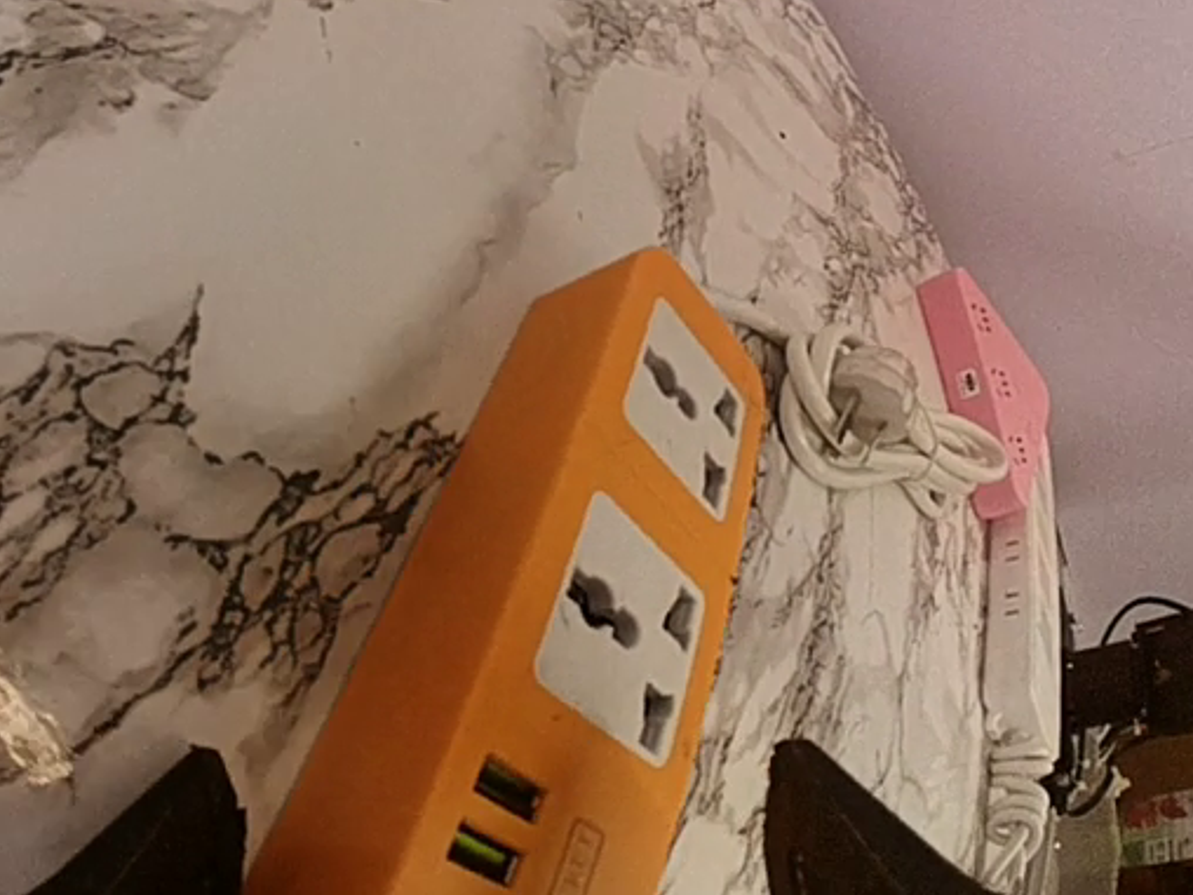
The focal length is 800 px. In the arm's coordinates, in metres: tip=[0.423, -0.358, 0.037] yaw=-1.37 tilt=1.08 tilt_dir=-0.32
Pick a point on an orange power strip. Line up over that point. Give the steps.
Orange power strip: at (496, 769)
Where the gripper would land: (501, 793)
Gap right in the image ≈ -0.004 m
Gap up in the image ≈ 0.003 m
Image right, in the arm's axes = (cos(yaw), sin(yaw)) = (cos(-1.37), sin(-1.37)) = (0.199, -0.980)
Image up, in the arm's axes = (-sin(yaw), cos(yaw)) = (0.980, 0.199)
Move = gap right · image right + gap up · image up = -0.004 · (0.199, -0.980) + 0.003 · (0.980, 0.199) = (0.002, 0.005) m
Goal = tip + move = (0.423, -0.358) + (0.002, 0.005) = (0.425, -0.353) m
Distance to move = √(0.002² + 0.005²) = 0.005 m
Lined up before moving (within 0.02 m)? 0.005 < 0.02, so yes
